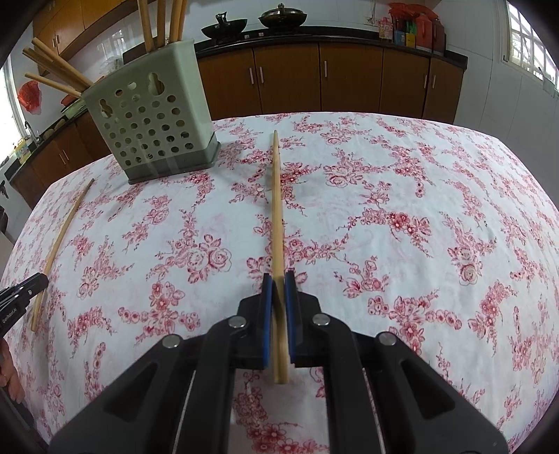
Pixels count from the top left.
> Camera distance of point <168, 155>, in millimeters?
About 205 mm from the camera.
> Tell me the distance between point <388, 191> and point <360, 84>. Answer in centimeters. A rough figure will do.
Straight line: 129 cm.
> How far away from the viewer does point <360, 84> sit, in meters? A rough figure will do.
I'd say 1.05 m.
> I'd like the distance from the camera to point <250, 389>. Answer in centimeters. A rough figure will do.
It's roughly 9 cm from the lens.
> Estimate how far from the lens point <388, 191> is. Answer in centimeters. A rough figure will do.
17 cm from the camera.
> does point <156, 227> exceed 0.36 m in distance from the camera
No.
